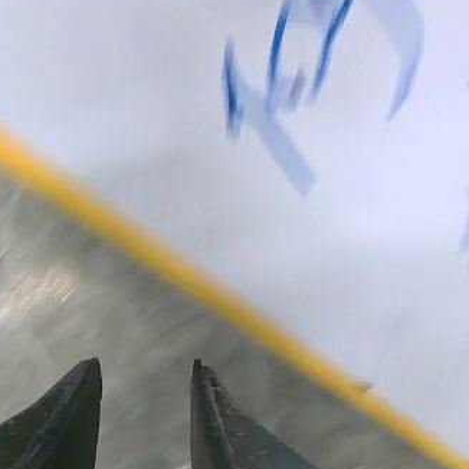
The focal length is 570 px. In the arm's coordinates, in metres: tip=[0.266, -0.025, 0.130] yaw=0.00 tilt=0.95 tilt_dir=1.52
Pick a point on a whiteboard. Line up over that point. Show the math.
Whiteboard: at (370, 154)
Going straight down, the gripper lands at: (140, 364)
Error right in the image: about 0.064 m
Error up in the image: about 0.065 m
Image right, in the arm's axes = (cos(yaw), sin(yaw)) = (cos(0.00), sin(0.00)) = (1.000, 0.000)
Image up, in the arm's axes = (-sin(yaw), cos(yaw)) = (0.000, 1.000)
Move = error right * image right + error up * image up = 0.064 * (1.000, 0.000) + 0.065 * (0.000, 1.000) = (0.064, 0.065) m
Goal = tip + move = (0.266, -0.025) + (0.064, 0.065) = (0.330, 0.040) m
Distance to move = sqrt(0.064^2 + 0.065^2) = 0.091 m
Lined up already (within 0.02 m)? 0.091 >= 0.02, so no
